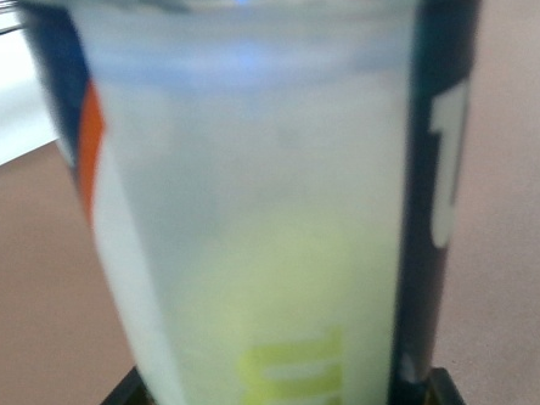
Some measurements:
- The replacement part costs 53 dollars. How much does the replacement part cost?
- The replacement part costs 53 dollars.
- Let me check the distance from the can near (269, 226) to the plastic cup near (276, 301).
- ~16 millimetres.
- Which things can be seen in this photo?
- A translucent container, a brownish surface, dark gripper tips
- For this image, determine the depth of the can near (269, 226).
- ~79 millimetres.
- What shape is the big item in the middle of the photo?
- It is roughly cylindrical, tapering so that it is narrower toward the bottom.
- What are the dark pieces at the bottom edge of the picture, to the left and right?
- The tips of a gripper
